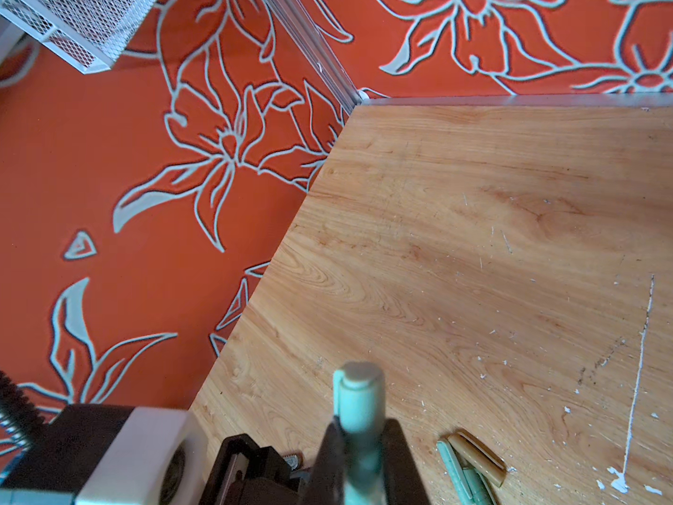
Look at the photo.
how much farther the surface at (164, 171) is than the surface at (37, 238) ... 7.5 cm
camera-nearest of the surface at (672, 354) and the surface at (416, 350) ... the surface at (672, 354)
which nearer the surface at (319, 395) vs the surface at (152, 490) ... the surface at (152, 490)
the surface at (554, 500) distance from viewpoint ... 26.2 cm
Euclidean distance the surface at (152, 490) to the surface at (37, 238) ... 49.7 cm
